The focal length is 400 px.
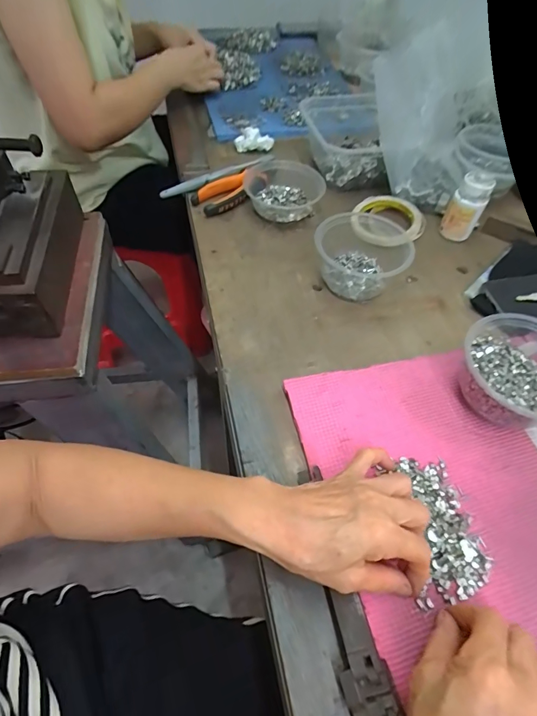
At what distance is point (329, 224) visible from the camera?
19.32 inches

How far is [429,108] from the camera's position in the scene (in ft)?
1.781

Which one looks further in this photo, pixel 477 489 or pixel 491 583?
pixel 477 489

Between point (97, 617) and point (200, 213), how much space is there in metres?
0.532

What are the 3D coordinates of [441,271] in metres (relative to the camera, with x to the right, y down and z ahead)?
(0.234, -0.117, 0.534)

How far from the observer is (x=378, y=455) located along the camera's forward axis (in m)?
0.330

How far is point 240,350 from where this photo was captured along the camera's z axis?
1.457ft

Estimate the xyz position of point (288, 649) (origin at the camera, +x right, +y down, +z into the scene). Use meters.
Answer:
(0.015, 0.215, 0.292)

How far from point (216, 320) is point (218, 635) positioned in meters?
0.394

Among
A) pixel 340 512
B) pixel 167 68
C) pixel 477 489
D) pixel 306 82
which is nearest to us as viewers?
pixel 340 512

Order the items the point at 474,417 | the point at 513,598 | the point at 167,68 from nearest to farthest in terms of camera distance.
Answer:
the point at 513,598 < the point at 474,417 < the point at 167,68

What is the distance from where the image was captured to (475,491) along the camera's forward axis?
354 millimetres

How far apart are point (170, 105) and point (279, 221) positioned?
0.432 metres

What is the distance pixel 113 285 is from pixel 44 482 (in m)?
0.447

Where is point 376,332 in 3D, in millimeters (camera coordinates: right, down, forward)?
(128, -31, 470)

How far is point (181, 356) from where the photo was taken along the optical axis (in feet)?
3.070

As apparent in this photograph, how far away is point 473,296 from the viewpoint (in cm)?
49.8

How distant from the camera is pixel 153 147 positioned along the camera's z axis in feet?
2.868

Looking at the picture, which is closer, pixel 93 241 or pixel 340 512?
pixel 340 512

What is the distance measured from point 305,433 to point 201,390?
782 millimetres

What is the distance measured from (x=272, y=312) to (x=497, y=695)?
1.225 feet

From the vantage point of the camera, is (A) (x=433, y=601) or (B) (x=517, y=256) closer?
(A) (x=433, y=601)

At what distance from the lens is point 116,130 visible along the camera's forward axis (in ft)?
2.267
